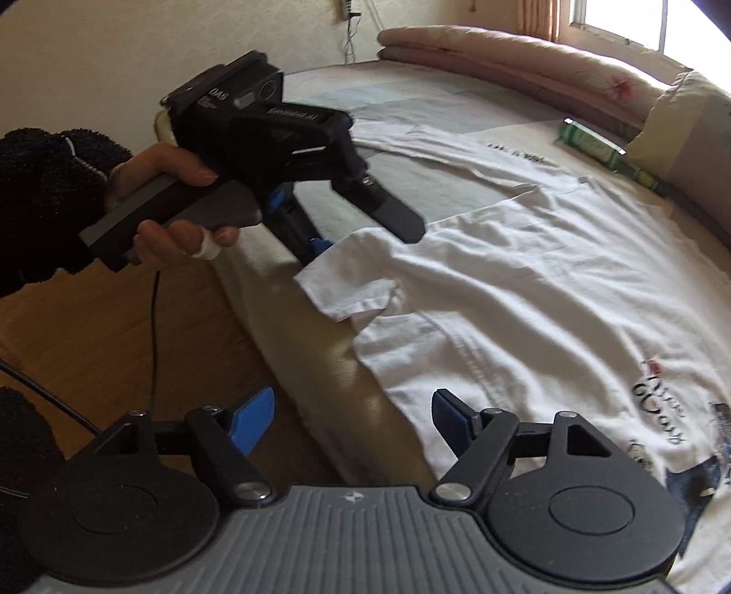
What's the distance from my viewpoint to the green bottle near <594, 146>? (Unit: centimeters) It's about 44.8 cm away.
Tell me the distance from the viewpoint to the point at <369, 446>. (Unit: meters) It's 0.192 m away.
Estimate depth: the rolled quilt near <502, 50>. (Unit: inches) It's roughly 28.0 in from the lens.
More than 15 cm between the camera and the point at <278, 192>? Yes
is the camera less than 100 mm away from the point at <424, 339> No
